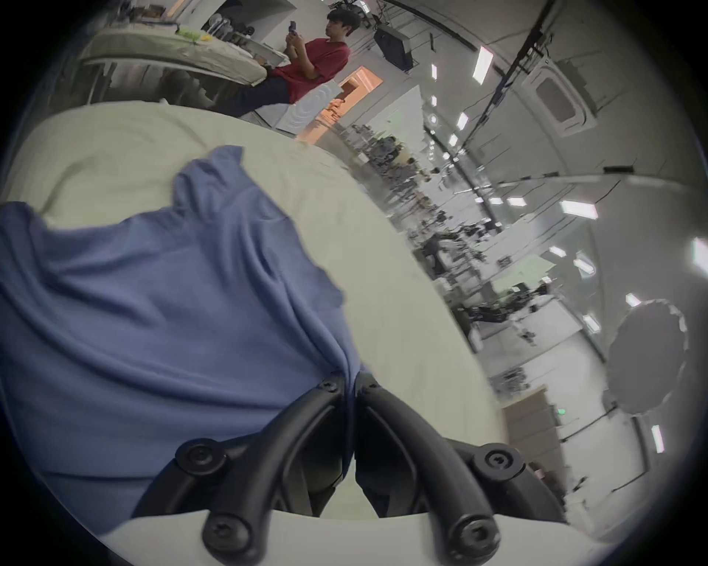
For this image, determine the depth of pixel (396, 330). 420 millimeters
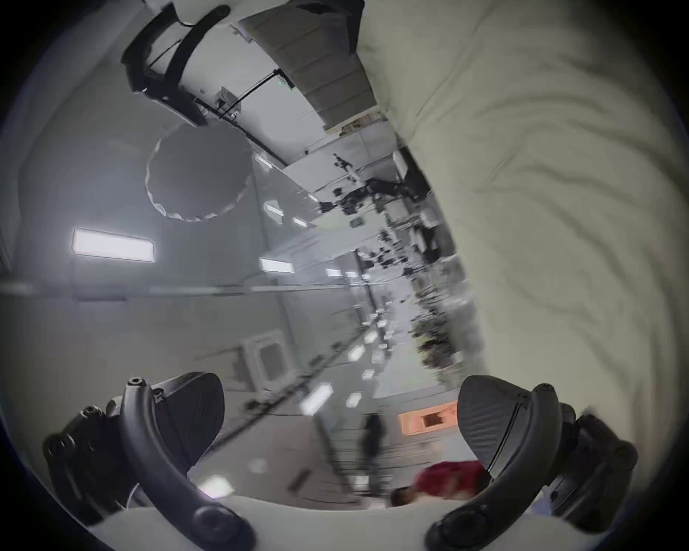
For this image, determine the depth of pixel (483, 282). 747 millimeters
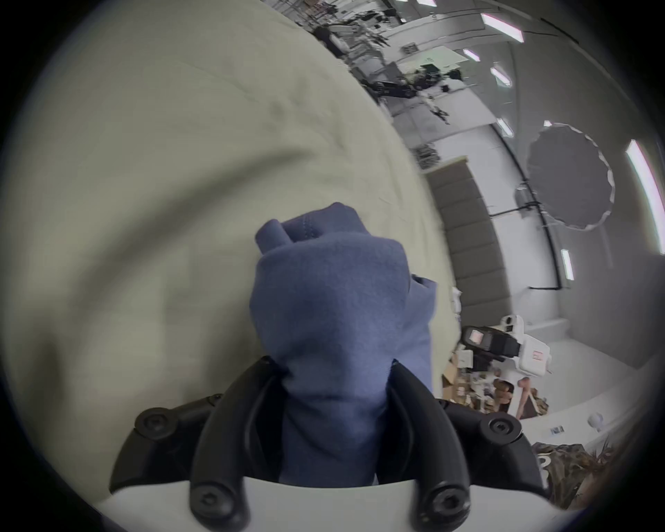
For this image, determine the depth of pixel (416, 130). 2413 millimeters
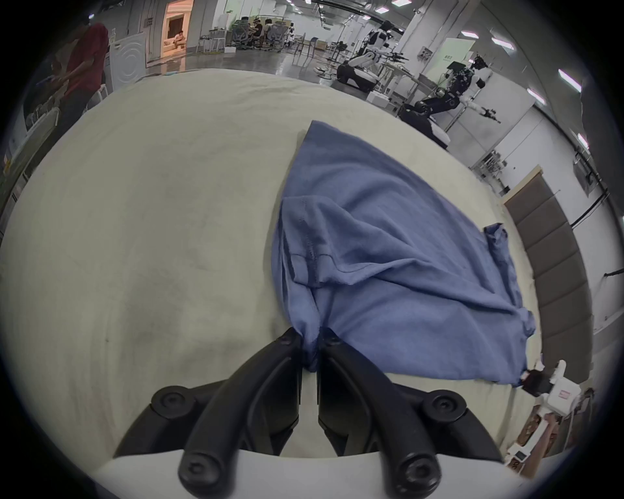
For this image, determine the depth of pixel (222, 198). 149 millimeters
